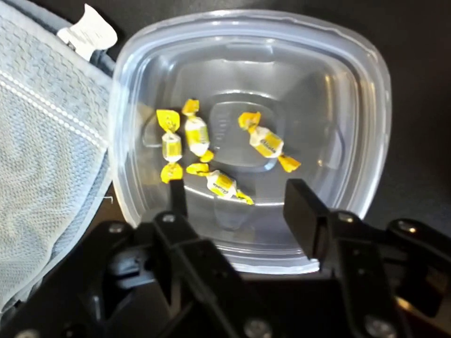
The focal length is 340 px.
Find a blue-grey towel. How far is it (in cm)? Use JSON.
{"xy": [1, 180], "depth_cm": 34.5}
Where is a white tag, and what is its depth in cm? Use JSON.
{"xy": [90, 35], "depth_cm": 26.0}
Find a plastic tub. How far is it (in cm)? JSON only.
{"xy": [276, 64], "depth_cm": 23.6}
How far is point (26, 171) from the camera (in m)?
0.330
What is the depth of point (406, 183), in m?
0.250
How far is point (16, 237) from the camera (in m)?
0.368
